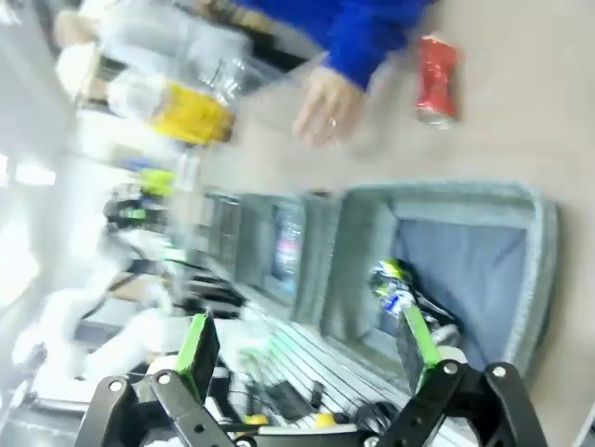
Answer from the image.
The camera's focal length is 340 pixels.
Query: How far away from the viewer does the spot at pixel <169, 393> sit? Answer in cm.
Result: 8.9 cm
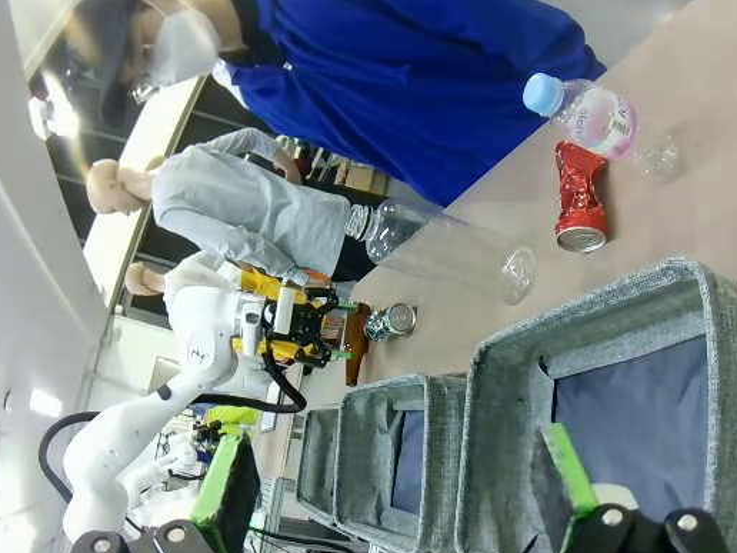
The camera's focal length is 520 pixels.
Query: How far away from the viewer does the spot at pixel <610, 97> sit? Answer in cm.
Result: 38.6 cm
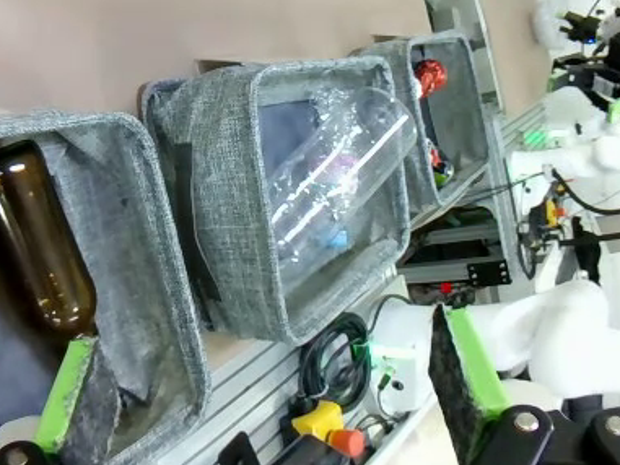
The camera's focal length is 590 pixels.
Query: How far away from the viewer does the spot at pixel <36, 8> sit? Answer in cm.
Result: 38.1 cm
